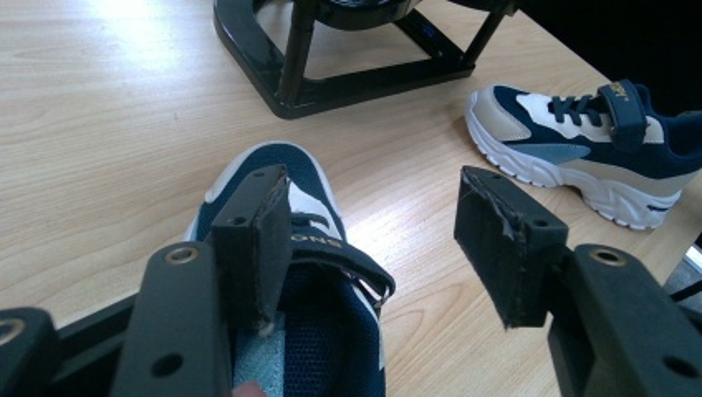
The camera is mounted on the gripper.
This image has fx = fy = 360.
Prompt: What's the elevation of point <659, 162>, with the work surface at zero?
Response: Roughly 6.7 centimeters

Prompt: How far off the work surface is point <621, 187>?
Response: Roughly 3.4 centimeters

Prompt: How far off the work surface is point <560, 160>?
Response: Roughly 3.4 centimeters

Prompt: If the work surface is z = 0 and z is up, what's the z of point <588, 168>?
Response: Roughly 3.6 centimeters

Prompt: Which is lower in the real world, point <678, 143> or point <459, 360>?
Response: Point <459, 360>

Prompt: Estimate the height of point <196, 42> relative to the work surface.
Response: Roughly 0.0 centimeters

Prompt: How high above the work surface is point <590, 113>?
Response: Roughly 6.9 centimeters

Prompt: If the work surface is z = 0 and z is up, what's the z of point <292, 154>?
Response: Roughly 4.7 centimeters

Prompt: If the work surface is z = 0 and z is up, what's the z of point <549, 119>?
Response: Roughly 5.5 centimeters

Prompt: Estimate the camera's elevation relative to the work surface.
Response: Roughly 20.5 centimeters

